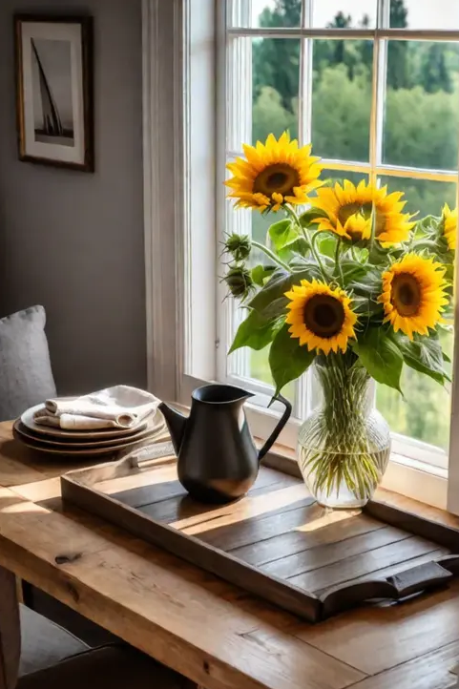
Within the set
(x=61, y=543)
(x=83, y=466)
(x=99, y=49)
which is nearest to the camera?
(x=61, y=543)

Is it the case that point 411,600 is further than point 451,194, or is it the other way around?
point 451,194

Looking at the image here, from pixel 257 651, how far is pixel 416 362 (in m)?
0.55

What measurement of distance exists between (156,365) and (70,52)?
0.89 m

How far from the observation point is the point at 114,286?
2.97m

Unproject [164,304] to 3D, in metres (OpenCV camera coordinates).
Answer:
(-0.16, -0.10, 2.70)

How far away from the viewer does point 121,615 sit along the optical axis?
1608 millimetres

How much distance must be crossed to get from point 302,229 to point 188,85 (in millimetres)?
807

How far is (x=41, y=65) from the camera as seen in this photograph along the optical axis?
3.06 m

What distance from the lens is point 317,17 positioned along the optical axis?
2.32 metres

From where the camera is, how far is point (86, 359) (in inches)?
124

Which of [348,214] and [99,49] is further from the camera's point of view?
[99,49]

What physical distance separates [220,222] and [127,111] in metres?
0.41

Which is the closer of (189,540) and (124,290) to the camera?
(189,540)

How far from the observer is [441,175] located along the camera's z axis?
208 centimetres

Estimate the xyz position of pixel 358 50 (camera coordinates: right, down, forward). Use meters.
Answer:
(0.26, -0.60, 2.23)

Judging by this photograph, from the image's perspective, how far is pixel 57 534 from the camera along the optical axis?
1.87 meters

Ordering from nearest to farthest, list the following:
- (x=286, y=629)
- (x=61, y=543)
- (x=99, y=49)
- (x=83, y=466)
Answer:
1. (x=286, y=629)
2. (x=61, y=543)
3. (x=83, y=466)
4. (x=99, y=49)

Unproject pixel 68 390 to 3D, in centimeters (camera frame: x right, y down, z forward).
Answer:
(-48, 14, 324)

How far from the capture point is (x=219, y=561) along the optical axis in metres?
1.69

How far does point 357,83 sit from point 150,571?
111cm

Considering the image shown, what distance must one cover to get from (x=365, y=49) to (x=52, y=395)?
125 centimetres

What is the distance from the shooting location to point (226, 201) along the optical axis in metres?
2.63
